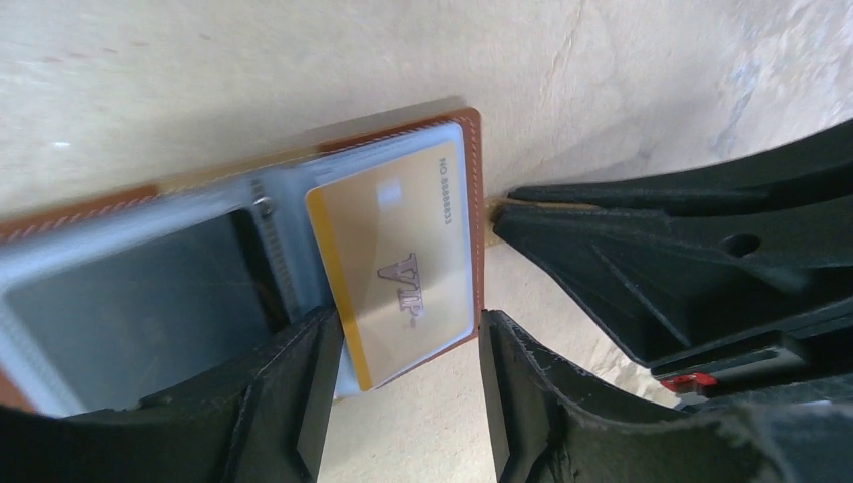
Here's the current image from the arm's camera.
Input: How far forward, along the gripper's axis, is the gold VIP card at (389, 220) from the tips of the jaws, in centimetres?
Output: About 1.8 cm
Input: Give the horizontal offset in the image from the fingertips to the gold VIP card. Measure in centimetres.
Output: 0.6 cm left
